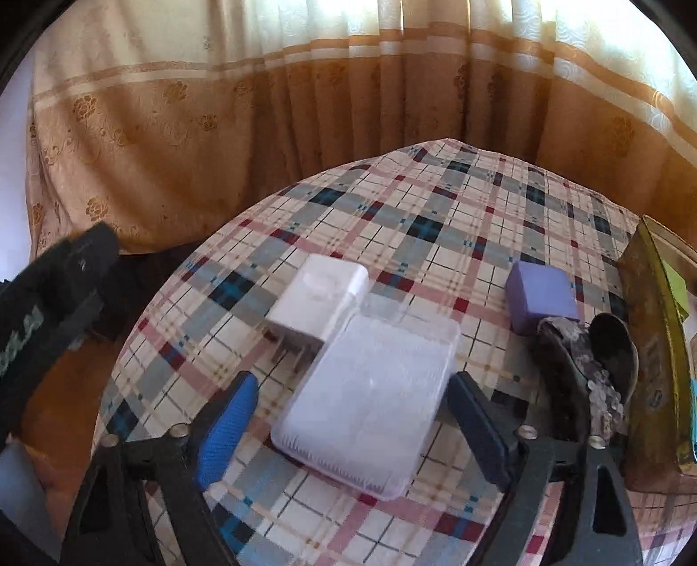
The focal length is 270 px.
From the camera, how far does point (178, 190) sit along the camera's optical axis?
777 millimetres

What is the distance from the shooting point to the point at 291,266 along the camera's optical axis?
16.8 centimetres

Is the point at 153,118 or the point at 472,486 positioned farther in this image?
the point at 153,118

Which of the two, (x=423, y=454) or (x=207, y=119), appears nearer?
(x=423, y=454)

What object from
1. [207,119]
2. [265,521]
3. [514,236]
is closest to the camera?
[265,521]

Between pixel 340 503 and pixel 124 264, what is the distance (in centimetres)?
99.5

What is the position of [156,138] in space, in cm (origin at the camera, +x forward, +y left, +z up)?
(61.7, 60.5, 47.2)

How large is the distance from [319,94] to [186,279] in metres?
0.75

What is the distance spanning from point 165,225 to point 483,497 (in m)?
1.03

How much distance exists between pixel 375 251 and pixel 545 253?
0.13 meters

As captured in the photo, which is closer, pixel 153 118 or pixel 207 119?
pixel 153 118

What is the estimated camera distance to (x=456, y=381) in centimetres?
9.5

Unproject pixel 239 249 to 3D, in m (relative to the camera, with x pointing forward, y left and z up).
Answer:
(0.181, 0.077, 0.025)

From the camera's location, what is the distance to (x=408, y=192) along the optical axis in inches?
8.42

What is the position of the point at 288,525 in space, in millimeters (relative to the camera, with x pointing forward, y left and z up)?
(77, 25, -98)

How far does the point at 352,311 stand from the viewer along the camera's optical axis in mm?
123

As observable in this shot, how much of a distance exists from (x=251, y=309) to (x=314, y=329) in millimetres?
50

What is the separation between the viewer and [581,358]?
0.281ft

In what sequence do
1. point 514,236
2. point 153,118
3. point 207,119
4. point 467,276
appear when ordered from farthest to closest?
point 207,119
point 153,118
point 514,236
point 467,276

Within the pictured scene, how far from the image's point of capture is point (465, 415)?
83 mm

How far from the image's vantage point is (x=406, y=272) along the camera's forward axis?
16.3 cm

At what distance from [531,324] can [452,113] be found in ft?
1.59

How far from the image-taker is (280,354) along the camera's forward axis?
0.432 ft
